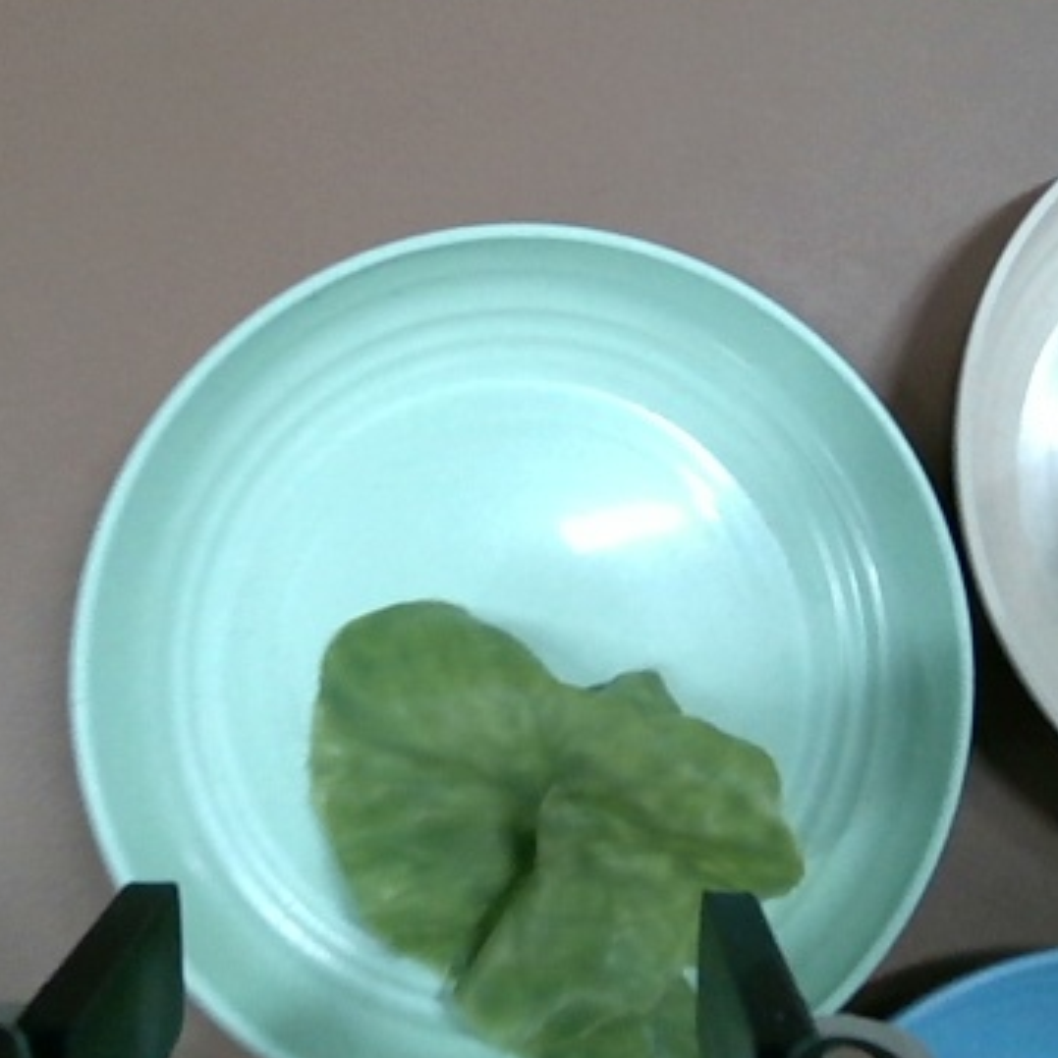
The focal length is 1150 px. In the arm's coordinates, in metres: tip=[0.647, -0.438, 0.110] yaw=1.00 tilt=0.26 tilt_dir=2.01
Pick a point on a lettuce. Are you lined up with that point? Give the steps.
Lettuce: at (537, 847)
Spot straight below the gripper: (409, 865)
Offset right in the image ~ 0.027 m
Offset up in the image ~ 0.004 m
Image right, in the arm's axes = (cos(yaw), sin(yaw)) = (cos(1.00), sin(1.00)) = (0.540, 0.841)
Image up, in the arm's axes = (-sin(yaw), cos(yaw)) = (-0.841, 0.540)
Move = offset right * image right + offset up * image up = 0.027 * (0.540, 0.841) + 0.004 * (-0.841, 0.540) = (0.011, 0.025) m
Target = tip + move = (0.647, -0.438) + (0.011, 0.025) = (0.658, -0.413) m
Length of the move = sqrt(0.011**2 + 0.025**2) = 0.027 m
Lined up (within 0.02 m)? 0.027 >= 0.02, so no
